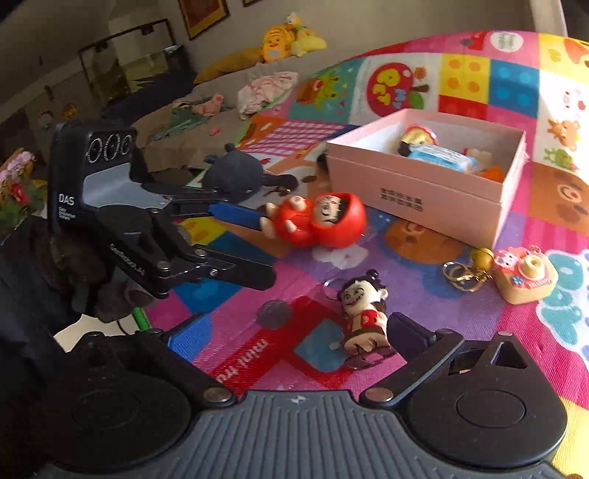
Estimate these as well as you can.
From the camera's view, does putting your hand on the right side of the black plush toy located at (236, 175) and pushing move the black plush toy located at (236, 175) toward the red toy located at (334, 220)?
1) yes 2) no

2)

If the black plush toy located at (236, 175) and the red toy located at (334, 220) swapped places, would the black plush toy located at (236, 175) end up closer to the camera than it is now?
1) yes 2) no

1)

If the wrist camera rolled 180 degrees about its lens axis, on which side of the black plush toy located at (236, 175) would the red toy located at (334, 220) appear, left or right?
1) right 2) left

2)

